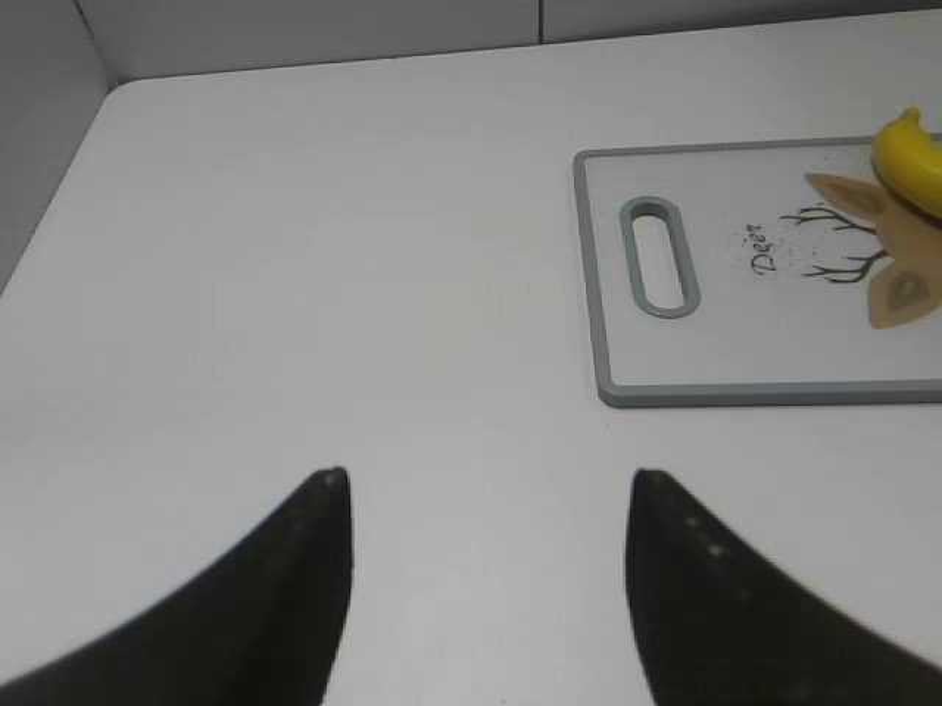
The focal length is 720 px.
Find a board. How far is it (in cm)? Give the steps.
Location: (770, 327)
Edge pixels: (586, 283), (880, 270)
Size in the image = √((880 − 586)² + (283 − 270)²) = 294 px
True size ≈ 17.6 cm
Distance = focal length × true size ÷ size in the image = 720 × 17.6 ÷ 294 = 43.1 cm
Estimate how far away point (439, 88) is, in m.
0.624
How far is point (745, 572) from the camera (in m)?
0.085
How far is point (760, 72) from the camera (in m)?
0.599
